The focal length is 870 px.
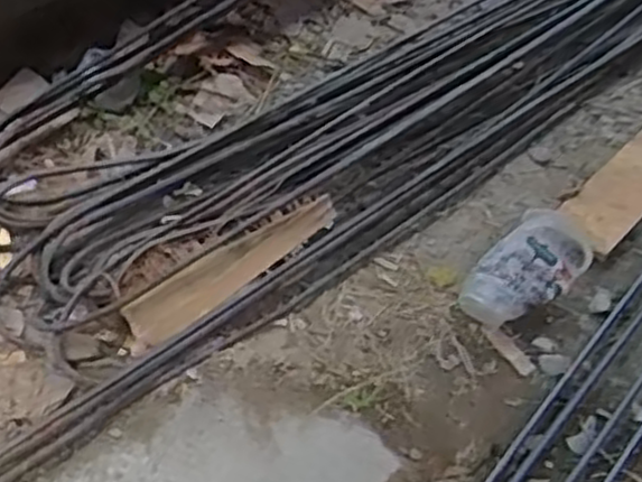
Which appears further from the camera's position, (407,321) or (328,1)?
(328,1)

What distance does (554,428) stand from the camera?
914mm

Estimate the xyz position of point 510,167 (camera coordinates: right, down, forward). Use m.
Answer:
(0.258, -0.100, 1.199)

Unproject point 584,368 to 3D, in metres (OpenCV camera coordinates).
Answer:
(0.289, 0.140, 0.972)

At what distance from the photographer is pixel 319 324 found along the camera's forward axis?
0.970 m

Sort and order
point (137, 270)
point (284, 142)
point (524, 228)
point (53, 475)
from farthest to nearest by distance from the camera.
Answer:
point (284, 142) → point (524, 228) → point (137, 270) → point (53, 475)

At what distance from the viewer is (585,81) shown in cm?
132.7

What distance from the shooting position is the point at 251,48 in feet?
4.263

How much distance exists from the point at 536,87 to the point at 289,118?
390mm

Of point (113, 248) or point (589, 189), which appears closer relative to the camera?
point (113, 248)

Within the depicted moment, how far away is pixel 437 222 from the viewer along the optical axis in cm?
111.8

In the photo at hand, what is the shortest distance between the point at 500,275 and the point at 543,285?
5.1 centimetres

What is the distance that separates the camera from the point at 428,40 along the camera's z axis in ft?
4.341

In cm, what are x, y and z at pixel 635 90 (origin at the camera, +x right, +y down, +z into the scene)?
(48.1, -23.1, 135.4)

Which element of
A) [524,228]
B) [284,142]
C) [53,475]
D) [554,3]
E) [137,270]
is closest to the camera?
[53,475]

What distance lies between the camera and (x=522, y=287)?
99.9 cm

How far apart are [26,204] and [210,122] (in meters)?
0.285

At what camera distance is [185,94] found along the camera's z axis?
1.212 m

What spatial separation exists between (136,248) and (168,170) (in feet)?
0.538

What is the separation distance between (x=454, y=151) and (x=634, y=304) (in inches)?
12.14

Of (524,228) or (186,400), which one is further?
(524,228)

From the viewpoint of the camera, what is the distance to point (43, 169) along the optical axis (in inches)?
41.92

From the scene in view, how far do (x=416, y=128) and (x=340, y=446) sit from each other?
50.2cm
